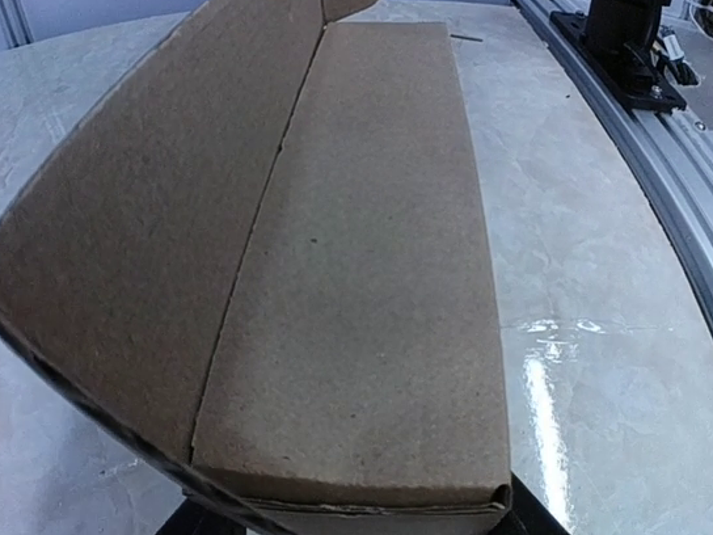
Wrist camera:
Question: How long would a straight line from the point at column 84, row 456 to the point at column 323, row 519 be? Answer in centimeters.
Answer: I'd say 13.2 cm.

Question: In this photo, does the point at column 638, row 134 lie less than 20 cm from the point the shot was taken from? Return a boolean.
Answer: false

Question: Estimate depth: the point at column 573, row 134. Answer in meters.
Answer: It's about 0.283 m away.

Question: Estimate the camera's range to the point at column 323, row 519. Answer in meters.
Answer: Depth: 0.072 m.

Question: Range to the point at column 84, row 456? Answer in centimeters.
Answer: Around 15.1 cm.

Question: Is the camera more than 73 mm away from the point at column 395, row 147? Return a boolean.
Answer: true

